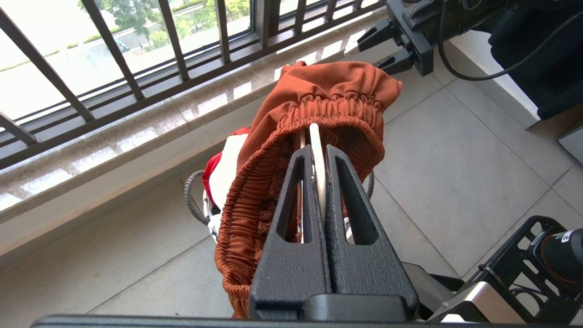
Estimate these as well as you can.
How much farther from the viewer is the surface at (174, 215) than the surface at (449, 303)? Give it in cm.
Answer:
44.9 centimeters.
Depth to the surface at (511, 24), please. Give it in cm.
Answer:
58.7 centimeters.
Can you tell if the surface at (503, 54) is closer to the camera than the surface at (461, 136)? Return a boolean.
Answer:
True
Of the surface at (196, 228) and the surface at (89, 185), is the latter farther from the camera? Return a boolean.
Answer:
False
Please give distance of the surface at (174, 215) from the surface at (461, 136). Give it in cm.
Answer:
117.1 centimeters.
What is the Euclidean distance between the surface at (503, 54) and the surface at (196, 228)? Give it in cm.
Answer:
96.2 centimeters.
